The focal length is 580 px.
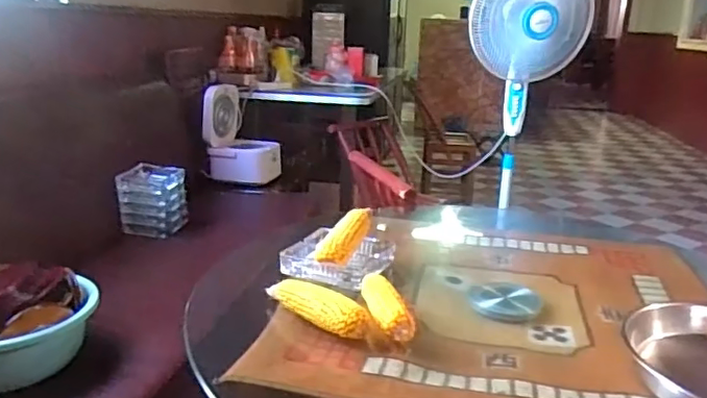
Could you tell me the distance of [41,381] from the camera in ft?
3.294

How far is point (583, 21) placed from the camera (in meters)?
2.236

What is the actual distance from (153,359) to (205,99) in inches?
45.26

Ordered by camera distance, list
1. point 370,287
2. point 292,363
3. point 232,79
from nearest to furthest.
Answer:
point 292,363, point 370,287, point 232,79

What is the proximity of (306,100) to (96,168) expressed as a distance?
1.009m

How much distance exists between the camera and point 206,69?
92.75 inches

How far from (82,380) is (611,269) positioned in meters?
0.960

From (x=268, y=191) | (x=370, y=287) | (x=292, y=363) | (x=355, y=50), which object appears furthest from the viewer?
(x=355, y=50)

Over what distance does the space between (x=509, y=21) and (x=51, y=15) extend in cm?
152.5

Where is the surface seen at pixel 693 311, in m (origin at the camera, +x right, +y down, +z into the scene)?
(0.432, 0.142, 0.741)

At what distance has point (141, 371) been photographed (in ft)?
3.561

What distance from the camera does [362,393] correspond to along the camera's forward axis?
67.2cm

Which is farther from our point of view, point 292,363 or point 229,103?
point 229,103

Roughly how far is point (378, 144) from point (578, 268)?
159.6cm

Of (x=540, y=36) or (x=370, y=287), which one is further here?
(x=540, y=36)

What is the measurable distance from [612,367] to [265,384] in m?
0.445

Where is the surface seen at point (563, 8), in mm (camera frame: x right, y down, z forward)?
(784, -710, 2178)

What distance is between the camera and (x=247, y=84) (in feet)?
7.945

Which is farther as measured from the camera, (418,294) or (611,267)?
(611,267)

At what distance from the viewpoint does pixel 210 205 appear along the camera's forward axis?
1993 mm

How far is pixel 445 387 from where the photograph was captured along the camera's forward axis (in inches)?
27.32

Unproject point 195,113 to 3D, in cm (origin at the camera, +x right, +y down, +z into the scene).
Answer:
(-54.3, -29.6, 200.6)

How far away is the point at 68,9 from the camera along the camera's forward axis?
62.99 inches
